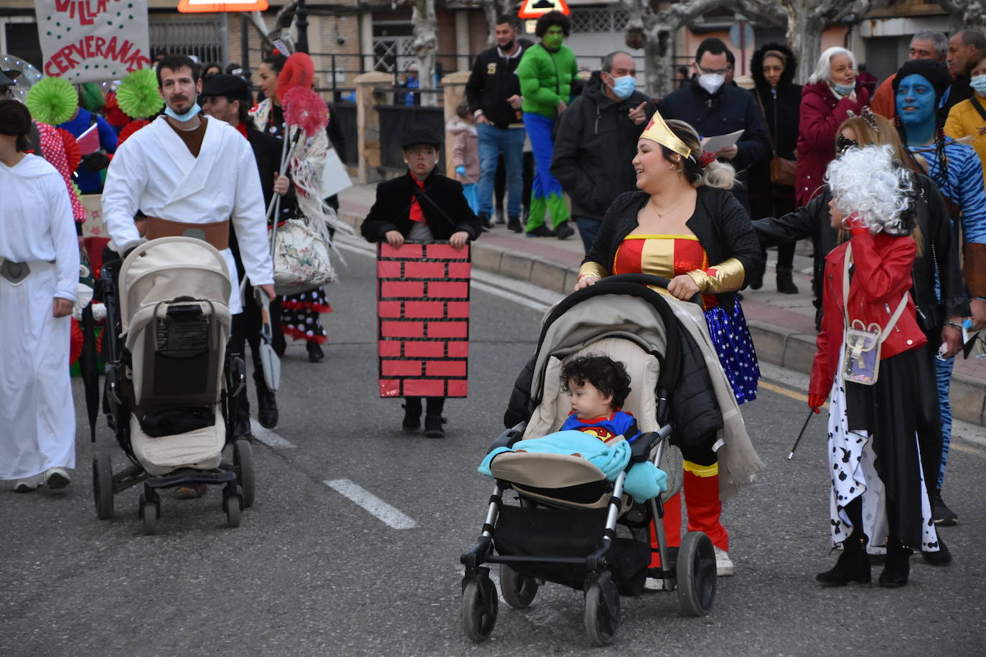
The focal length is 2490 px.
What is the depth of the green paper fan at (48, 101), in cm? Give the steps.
Opposite edges: (24, 101), (78, 101)
Physical size ≈ 31.6 cm
Apparent size = 78 − 24 = 54 px
Depth = focal length × physical size / apparent size = 2490 × 31.6 / 54 = 1457.1 cm
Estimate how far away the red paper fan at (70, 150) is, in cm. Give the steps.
Opposite edges: (59, 126), (73, 172)
Physical size ≈ 27.6 cm
Apparent size = √((73 − 59)² + (172 − 126)²) = 48 px
Depth = focal length × physical size / apparent size = 2490 × 27.6 / 48 = 1431.8 cm
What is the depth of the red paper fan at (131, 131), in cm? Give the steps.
Opposite edges: (118, 142), (150, 119)
Physical size ≈ 23.6 cm
Apparent size = √((150 − 118)² + (142 − 119)²) = 39 px
Depth = focal length × physical size / apparent size = 2490 × 23.6 / 39 = 1506.8 cm
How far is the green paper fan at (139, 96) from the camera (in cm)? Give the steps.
Opposite edges: (140, 69), (140, 118)
Physical size ≈ 28.5 cm
Apparent size = 118 − 69 = 49 px
Depth = focal length × physical size / apparent size = 2490 × 28.5 / 49 = 1448.3 cm
